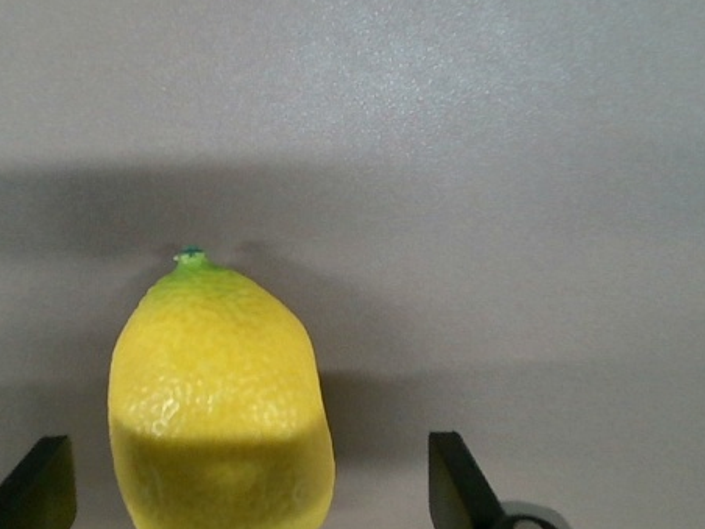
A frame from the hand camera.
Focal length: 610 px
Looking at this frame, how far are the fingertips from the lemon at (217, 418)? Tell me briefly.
Distance from the claw tips to the lemon at (217, 418) is estimated at 2.0 cm.
